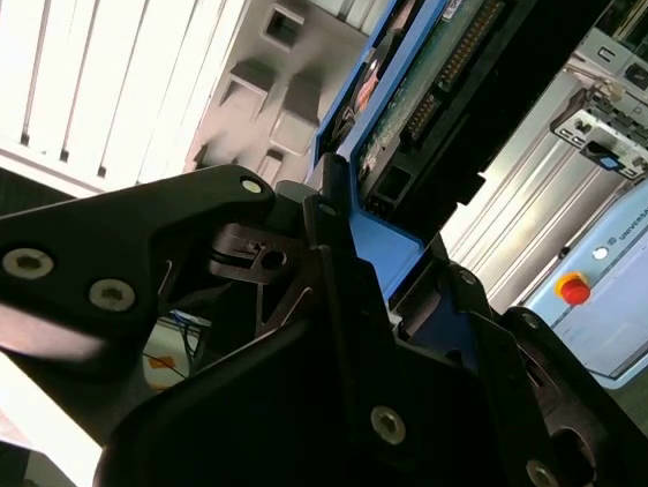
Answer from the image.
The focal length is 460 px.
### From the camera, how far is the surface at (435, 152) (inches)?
5.0 in.

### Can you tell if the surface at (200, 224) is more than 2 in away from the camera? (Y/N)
Y.

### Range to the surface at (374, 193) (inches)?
5.3 in.

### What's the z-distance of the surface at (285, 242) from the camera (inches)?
4.4 in.

